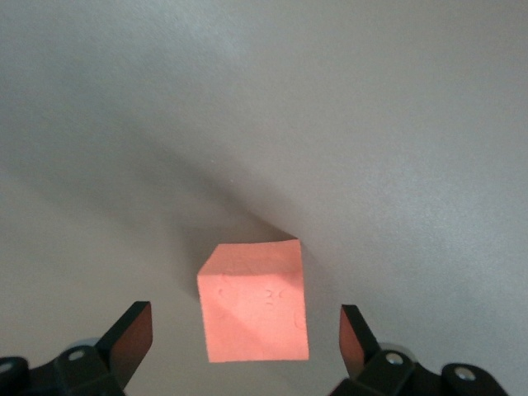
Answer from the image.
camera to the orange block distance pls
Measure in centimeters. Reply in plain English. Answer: Around 18.0 centimetres.
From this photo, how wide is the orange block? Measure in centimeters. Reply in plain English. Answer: I'd say 5.9 centimetres.
